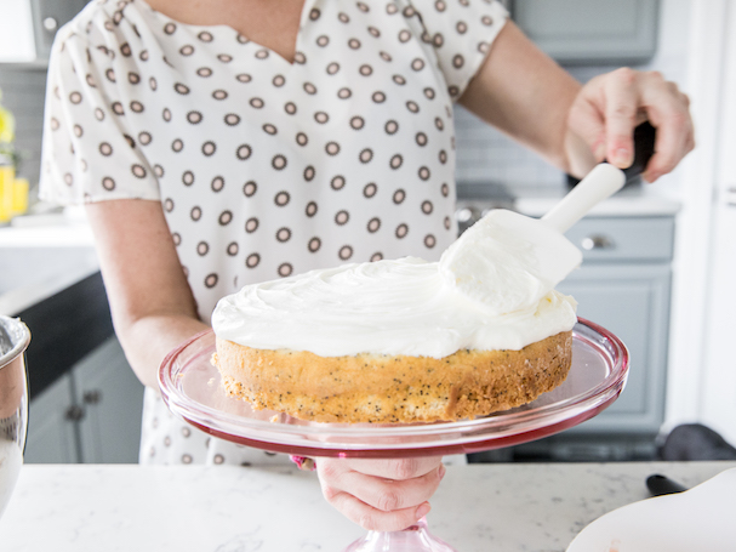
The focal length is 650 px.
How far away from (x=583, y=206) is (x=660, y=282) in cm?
195

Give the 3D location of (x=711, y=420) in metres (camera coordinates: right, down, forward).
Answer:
(1.25, 0.53, 2.33)

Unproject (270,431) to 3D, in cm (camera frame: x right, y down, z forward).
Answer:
(-6, 9, 38)

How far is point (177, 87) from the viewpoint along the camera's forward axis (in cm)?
88

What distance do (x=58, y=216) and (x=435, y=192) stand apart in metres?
1.57

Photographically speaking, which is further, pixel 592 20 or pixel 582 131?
pixel 592 20

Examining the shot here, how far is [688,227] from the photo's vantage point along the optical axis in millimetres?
2237

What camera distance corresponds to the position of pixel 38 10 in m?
2.20

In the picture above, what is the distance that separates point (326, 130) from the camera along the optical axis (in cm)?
94

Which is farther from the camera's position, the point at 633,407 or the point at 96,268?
the point at 633,407

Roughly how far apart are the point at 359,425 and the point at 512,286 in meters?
0.14

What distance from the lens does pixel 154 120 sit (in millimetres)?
884

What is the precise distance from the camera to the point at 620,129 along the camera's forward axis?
661mm

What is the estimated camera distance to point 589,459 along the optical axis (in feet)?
8.33

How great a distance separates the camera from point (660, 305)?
233 centimetres

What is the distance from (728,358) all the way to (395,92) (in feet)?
6.13

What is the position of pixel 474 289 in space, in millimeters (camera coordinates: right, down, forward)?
(74, 9, 444)

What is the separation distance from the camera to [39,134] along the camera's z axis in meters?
2.53

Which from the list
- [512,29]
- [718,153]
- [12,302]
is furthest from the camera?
[718,153]

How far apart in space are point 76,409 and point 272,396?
1334mm

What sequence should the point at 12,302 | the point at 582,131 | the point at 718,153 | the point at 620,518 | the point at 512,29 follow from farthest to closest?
the point at 718,153
the point at 12,302
the point at 512,29
the point at 582,131
the point at 620,518

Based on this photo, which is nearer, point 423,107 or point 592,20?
point 423,107

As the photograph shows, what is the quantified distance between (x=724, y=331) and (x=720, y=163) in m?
0.59
